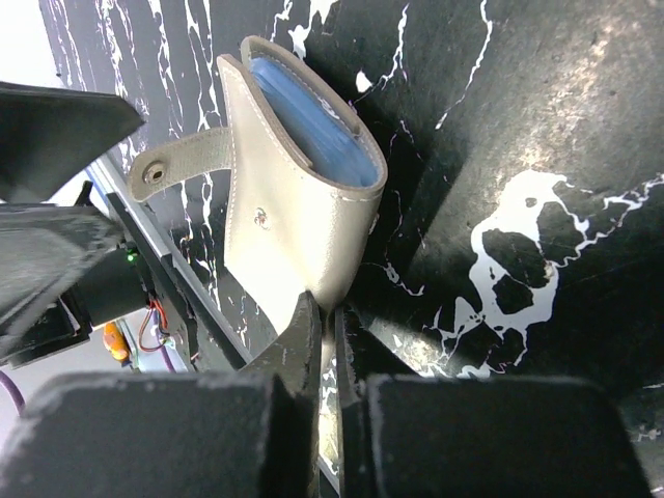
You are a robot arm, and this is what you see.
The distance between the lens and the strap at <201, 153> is 0.152m.
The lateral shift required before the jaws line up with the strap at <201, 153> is 0.048m to the left.
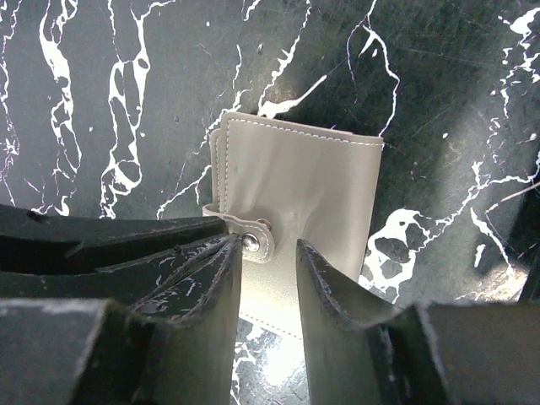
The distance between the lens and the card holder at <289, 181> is 0.149m.
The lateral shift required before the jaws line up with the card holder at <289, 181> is 0.009m to the right.
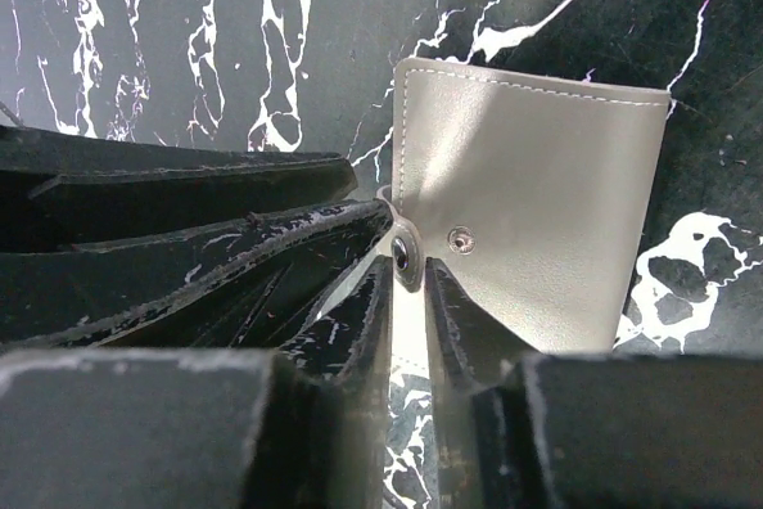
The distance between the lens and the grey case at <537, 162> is 0.135m.
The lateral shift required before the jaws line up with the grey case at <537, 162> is 0.034m to the right.
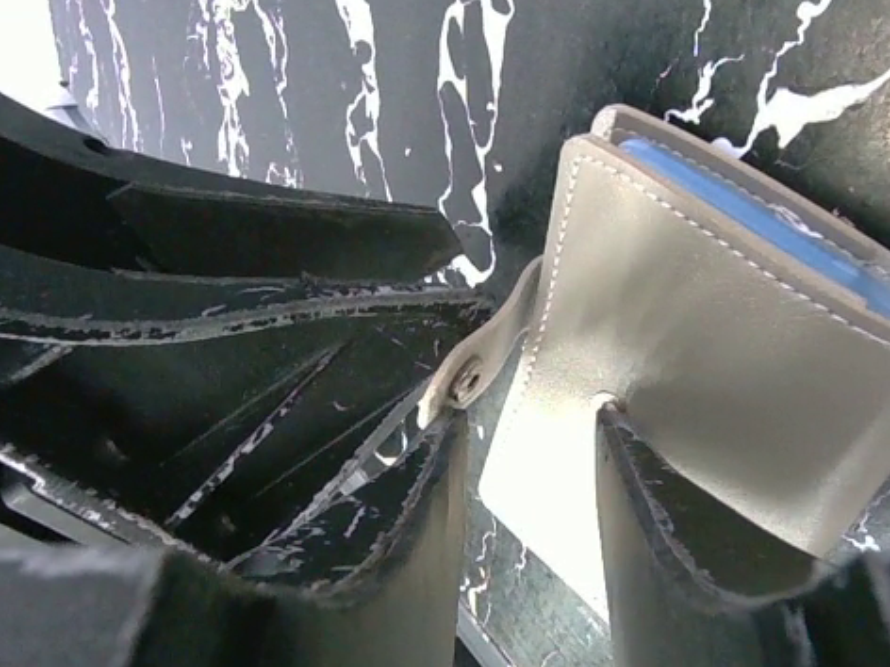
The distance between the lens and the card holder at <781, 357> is 0.115m.
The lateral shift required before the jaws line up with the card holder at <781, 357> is 0.039m to the right.
